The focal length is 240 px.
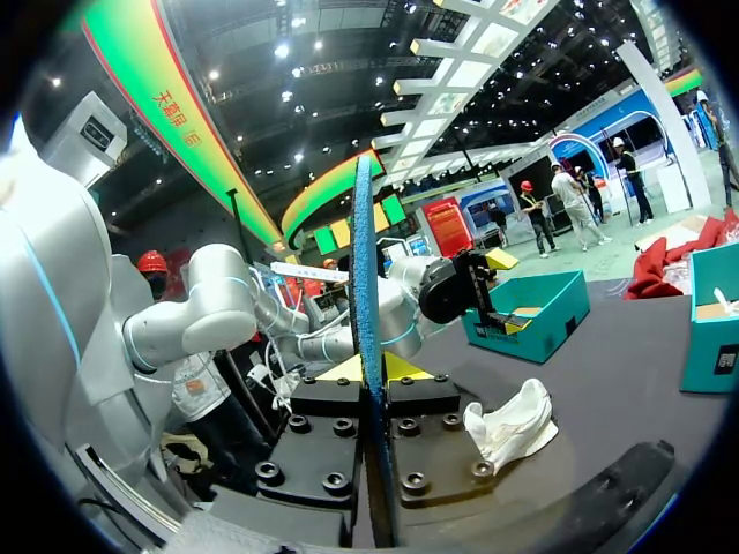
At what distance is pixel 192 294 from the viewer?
0.34 meters

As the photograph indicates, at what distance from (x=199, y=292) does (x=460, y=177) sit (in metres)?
9.46

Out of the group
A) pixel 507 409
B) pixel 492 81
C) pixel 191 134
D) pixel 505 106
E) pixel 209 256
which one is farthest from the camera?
pixel 505 106

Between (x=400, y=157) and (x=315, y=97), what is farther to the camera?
(x=400, y=157)

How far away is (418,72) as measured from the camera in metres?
5.13

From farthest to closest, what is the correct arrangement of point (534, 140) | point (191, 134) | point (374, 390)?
1. point (534, 140)
2. point (191, 134)
3. point (374, 390)

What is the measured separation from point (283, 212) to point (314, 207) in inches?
49.75

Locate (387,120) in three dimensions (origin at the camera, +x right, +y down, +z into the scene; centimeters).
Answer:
(44.8, -439.5, 645.9)

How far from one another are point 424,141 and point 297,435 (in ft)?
29.35

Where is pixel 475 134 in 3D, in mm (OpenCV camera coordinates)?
(3959, -5087, 7880)

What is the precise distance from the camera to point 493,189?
7.66 m

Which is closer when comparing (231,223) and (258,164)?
(258,164)

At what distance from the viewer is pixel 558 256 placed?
3590 millimetres

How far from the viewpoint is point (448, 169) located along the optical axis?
836.5 cm

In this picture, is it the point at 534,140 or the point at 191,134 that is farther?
the point at 534,140

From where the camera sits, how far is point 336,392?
8.1cm

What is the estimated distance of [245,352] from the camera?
196.0cm

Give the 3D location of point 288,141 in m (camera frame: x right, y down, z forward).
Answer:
(-2.390, -3.536, 6.006)

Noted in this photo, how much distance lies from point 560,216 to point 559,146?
6.971 ft

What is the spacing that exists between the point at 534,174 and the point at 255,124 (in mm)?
7853

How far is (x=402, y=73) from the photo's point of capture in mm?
5072

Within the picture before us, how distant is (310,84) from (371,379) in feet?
21.36

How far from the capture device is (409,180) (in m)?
8.61
